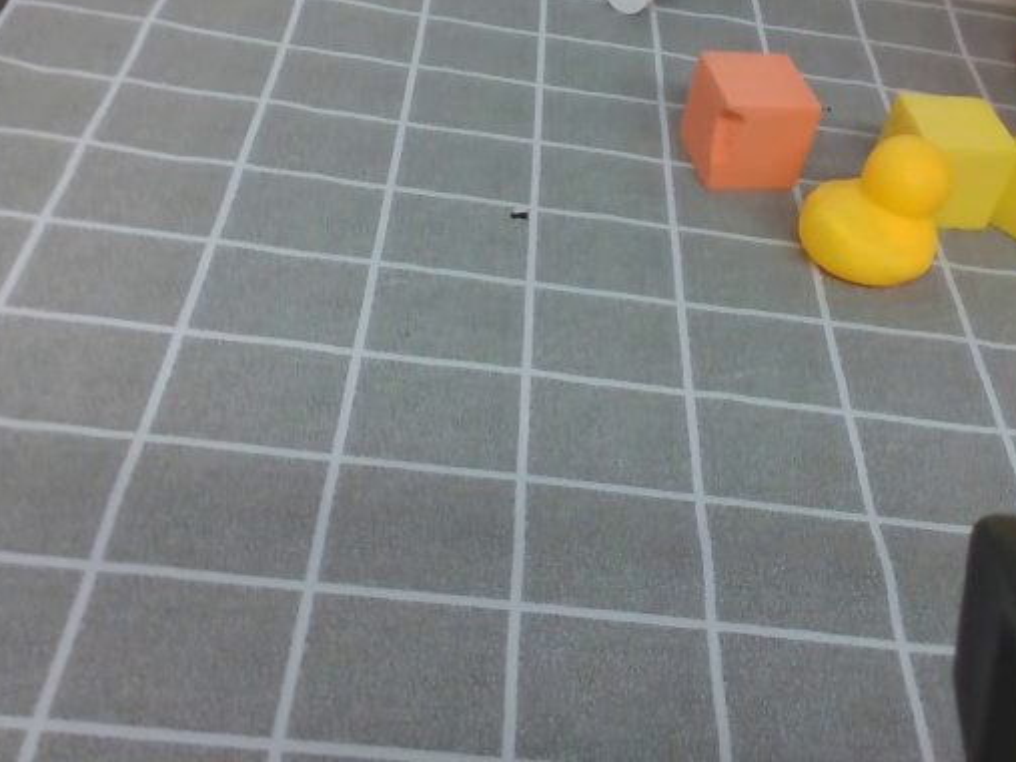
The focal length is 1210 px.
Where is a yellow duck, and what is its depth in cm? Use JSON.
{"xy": [868, 231], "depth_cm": 41.9}
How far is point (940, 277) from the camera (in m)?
0.439
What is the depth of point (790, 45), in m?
0.550
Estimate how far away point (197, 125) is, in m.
0.426
